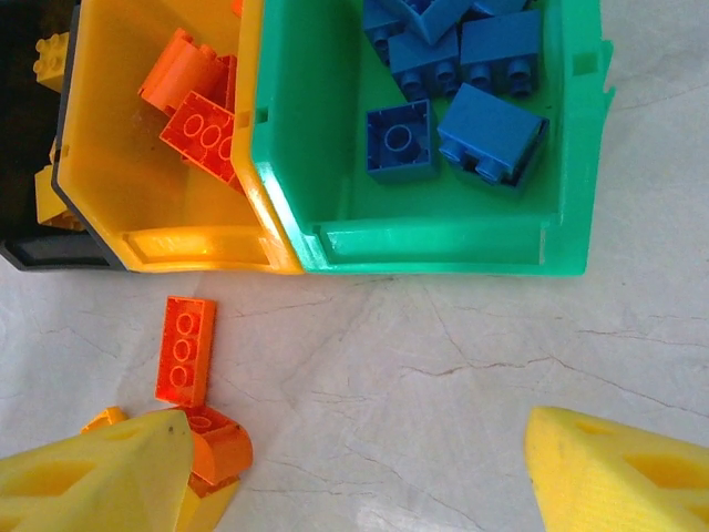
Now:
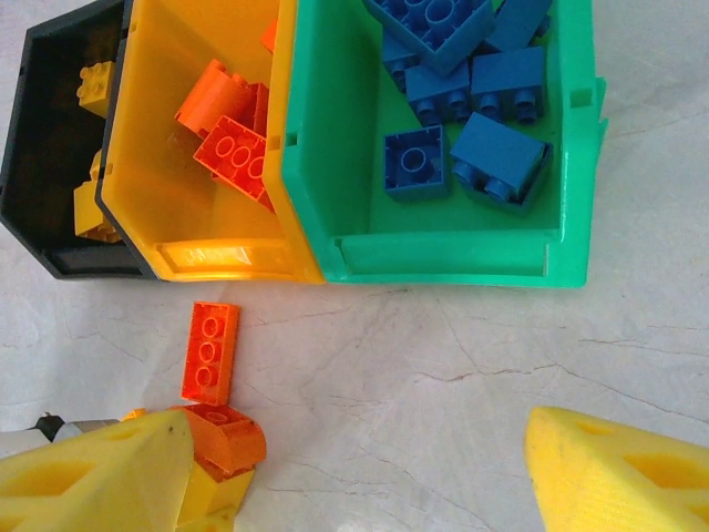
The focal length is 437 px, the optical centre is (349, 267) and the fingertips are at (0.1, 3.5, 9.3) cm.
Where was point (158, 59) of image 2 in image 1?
[118, 27]
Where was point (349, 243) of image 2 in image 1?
[329, 229]
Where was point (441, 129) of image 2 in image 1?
[428, 103]
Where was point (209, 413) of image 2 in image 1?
[191, 418]
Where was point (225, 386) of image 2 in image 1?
[201, 385]
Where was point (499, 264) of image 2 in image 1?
[491, 251]
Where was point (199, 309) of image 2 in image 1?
[173, 304]
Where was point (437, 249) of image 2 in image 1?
[424, 236]
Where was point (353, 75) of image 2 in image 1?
[332, 45]
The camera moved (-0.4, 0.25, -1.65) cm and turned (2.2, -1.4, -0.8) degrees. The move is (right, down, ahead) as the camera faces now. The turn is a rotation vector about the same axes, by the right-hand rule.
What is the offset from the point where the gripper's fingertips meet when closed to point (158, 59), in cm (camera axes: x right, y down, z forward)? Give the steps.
Same point in image 1: (118, 27)
Lens distortion: small
With the camera's turn undone = (118, 27) rotated by (-2.2, 1.4, 0.8) degrees = (139, 48)
Parallax in x = 139 - 158 = -19 px
Pixels from centre = 139 - 349 = -210 px
Depth = (focal length × move right - pixels from centre × move ahead) / parallax = (437 × (-0.4) - (-210) × (-1.65)) / (-19) = (-174.8 - 346.5) / (-19) = -521.3 / (-19) = 27.4 cm
Right of the camera ≈ -12.1 cm
Down from the camera ≈ -13.2 cm
From the fingertips = (right, down, depth) - fingertips = (-12.1, -13.2, 27.4) - (0.1, 3.5, 9.3) = (-12.2, -16.7, 18.1) cm
Between the fingers? no
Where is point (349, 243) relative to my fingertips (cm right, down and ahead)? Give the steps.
Same point in image 1: (329, 229)
Lens distortion: small
With the camera's turn undone = (329, 229) rotated by (-2.2, 1.4, 0.8) degrees = (340, 246)
Parallax in x = 340 - 349 = -9 px, too small to triangulate
Depth by eye ≈ 20.5 cm
Right of the camera = (x - centre x) × depth / focal length = (349 - 349) × 20.5 / 437 = 0.0 cm
Down from the camera = (y - centre y) × depth / focal length = (243 - 267) × 20.5 / 437 = -1.1 cm
From the fingertips = (right, down, depth) - fingertips = (0.0, -1.1, 20.5) - (0.1, 3.5, 9.3) = (-0.1, -4.6, 11.2) cm
Between the fingers? no
